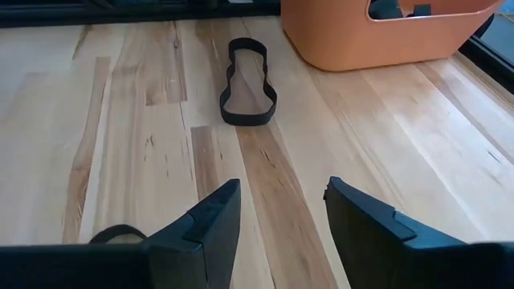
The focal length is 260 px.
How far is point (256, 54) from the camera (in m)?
0.350
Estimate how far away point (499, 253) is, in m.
0.037
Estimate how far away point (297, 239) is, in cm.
20.0
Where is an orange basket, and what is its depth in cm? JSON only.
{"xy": [343, 41], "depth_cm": 29.1}
